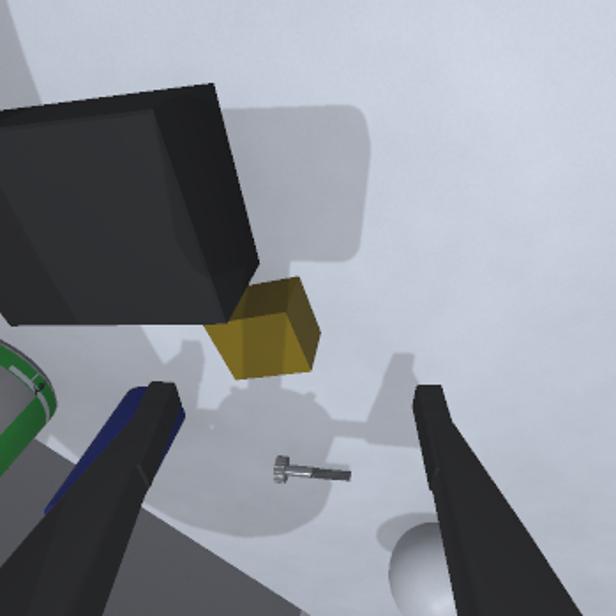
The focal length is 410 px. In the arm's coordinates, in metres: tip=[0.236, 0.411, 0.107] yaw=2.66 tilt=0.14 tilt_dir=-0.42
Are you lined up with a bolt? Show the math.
Bolt: pixel (304, 470)
Spot straight below the gripper: (303, 368)
Gap right in the image: about -0.005 m
Gap up in the image: about -0.094 m
Image right, in the arm's axes = (cos(yaw), sin(yaw)) = (cos(2.66), sin(2.66)) = (-0.886, 0.463)
Image up, in the arm's axes = (-sin(yaw), cos(yaw)) = (-0.463, -0.886)
Move = gap right * image right + gap up * image up = -0.005 * (-0.886, 0.463) + (-0.094) * (-0.463, -0.886) = (0.048, 0.081) m
New position = tip + move = (0.236, 0.411) + (0.048, 0.081) = (0.284, 0.492) m
Distance to move = sqrt(0.048^2 + 0.081^2) = 0.094 m
Lined up (within 0.02 m)? 0.094 >= 0.02, so no
